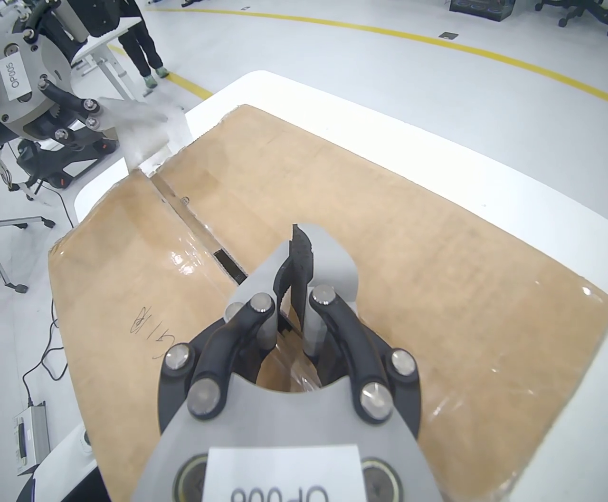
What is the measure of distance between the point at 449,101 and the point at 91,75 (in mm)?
3961

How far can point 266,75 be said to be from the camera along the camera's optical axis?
58.6 centimetres

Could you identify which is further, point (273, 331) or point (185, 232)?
point (185, 232)

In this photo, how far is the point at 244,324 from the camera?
77 millimetres

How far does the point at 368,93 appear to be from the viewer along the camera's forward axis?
1447mm

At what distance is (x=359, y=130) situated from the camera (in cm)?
40.9

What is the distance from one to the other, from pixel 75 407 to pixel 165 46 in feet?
12.095

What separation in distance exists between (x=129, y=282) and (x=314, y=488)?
0.535 feet

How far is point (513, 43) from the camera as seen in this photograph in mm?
1413

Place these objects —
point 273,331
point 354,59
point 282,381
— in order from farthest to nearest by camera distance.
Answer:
point 354,59
point 282,381
point 273,331

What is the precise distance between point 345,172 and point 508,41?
8.179ft

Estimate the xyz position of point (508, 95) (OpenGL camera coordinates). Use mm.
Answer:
(1277, 882, -1192)

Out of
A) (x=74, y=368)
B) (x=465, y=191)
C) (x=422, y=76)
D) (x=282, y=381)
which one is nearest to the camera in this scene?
(x=282, y=381)

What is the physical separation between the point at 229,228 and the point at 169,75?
2910 millimetres

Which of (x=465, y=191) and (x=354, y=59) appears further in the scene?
(x=354, y=59)

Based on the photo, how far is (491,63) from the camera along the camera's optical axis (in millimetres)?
1347

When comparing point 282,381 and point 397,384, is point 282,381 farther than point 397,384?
Yes

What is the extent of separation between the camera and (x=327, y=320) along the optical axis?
3.07 inches

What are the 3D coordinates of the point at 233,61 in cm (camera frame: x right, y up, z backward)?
(-55.3, 173.1, -206.2)

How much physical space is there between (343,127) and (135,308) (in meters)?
0.430

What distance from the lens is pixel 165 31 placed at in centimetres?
302.8

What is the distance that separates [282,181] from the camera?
6.88 inches

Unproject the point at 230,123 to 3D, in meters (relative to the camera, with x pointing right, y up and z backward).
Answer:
(-0.062, 0.119, -0.222)
